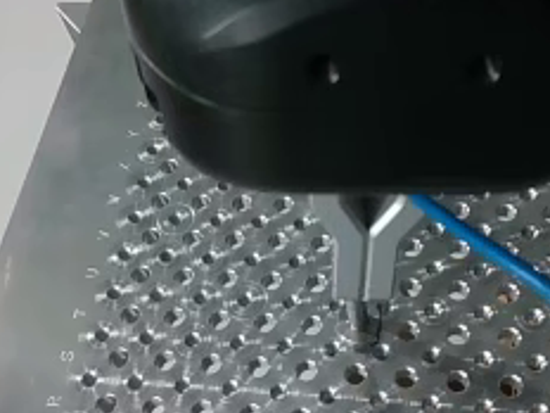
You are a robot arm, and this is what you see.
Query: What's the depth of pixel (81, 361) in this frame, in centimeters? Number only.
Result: 30.7
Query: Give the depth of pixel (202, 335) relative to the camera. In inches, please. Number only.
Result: 12.0
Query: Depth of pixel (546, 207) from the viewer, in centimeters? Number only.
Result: 31.2
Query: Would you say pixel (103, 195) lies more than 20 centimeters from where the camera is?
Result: Yes.
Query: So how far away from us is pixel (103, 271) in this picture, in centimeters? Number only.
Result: 33.0
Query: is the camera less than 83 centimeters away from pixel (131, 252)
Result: Yes.
